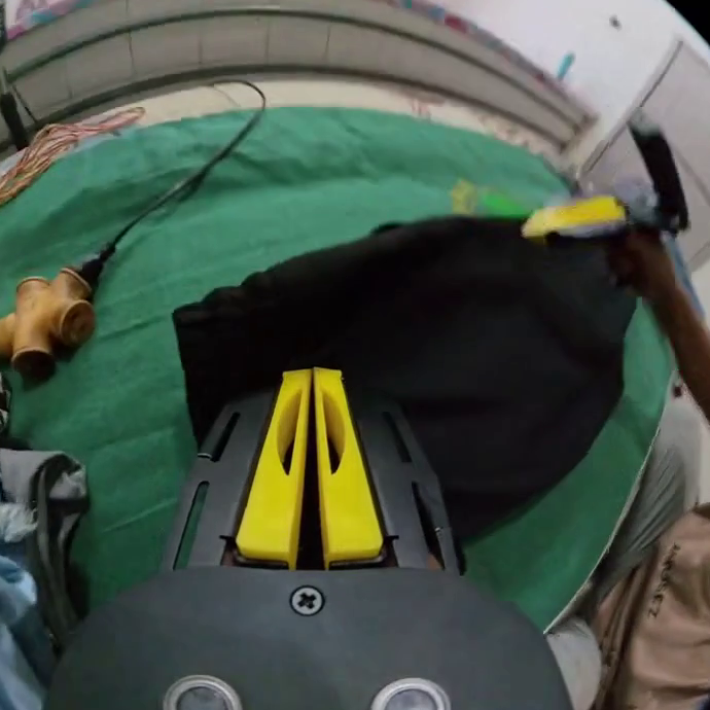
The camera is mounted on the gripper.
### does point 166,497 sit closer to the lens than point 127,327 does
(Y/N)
Y

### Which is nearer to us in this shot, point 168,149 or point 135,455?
Point 135,455

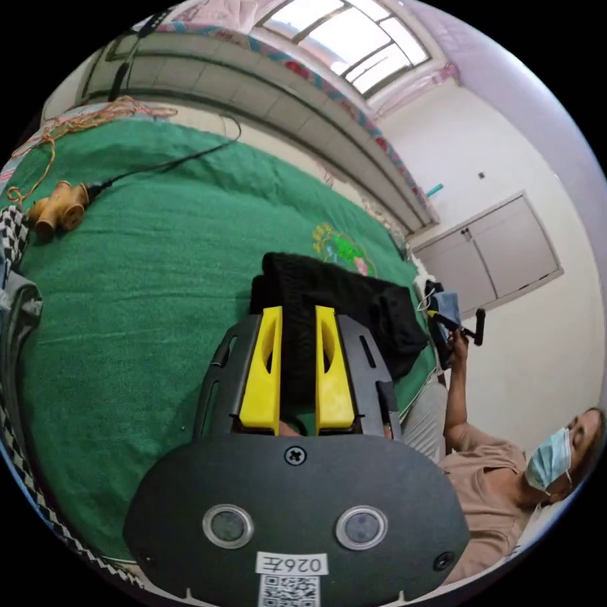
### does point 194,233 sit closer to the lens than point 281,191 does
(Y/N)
Y

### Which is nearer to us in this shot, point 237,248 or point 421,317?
Point 237,248

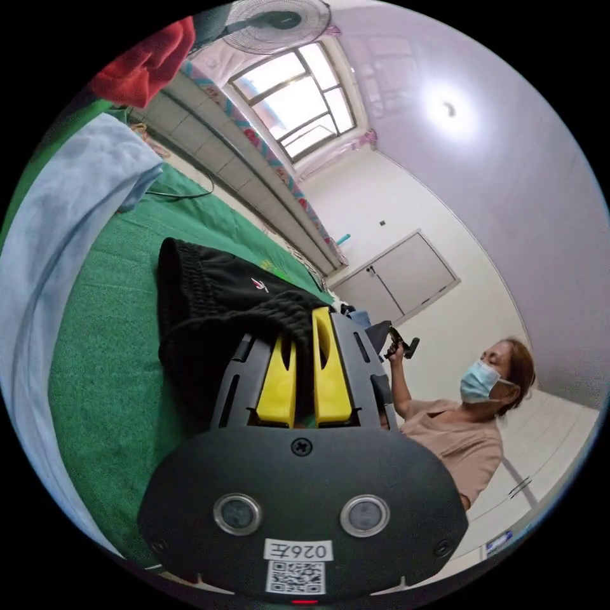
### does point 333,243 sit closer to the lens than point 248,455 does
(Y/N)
N

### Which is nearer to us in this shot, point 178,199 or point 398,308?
Point 178,199

